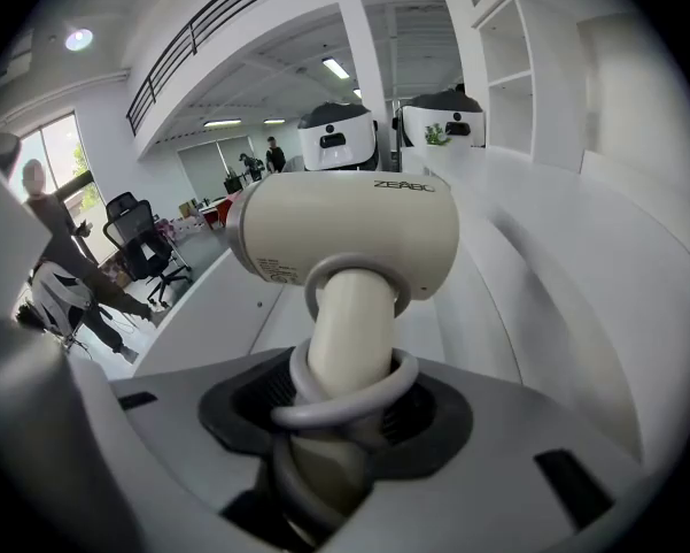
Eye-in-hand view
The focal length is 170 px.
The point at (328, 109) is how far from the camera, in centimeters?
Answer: 81.8 cm
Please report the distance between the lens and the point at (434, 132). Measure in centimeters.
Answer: 62.8 cm
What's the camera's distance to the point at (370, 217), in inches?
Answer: 3.5 in
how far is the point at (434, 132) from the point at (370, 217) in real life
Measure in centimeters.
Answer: 93.6 cm
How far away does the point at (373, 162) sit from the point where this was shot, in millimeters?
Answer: 1030 mm
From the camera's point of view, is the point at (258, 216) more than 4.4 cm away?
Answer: yes
